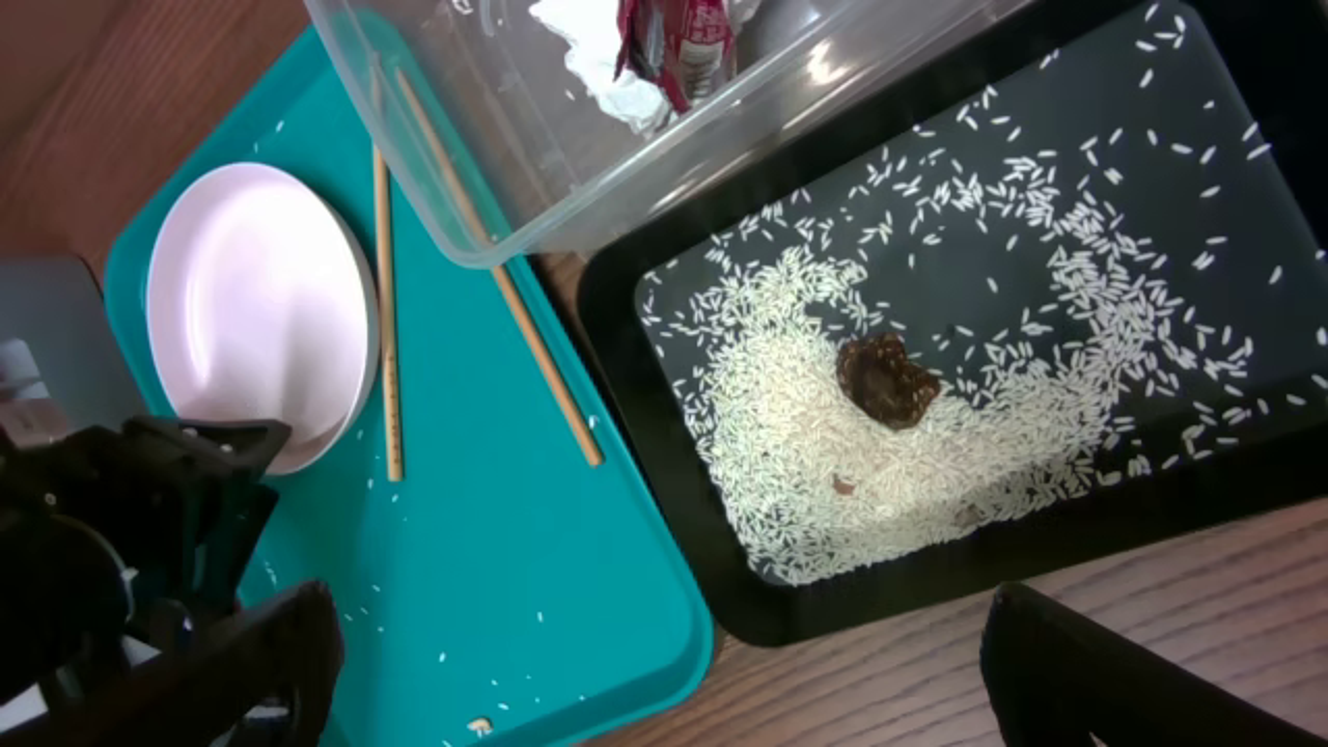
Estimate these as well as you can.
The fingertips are 22.4 centimetres off the table.
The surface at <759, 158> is 1.6 centimetres above the table.
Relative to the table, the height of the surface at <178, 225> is 1.9 centimetres.
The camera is 30.7 centimetres above the table.
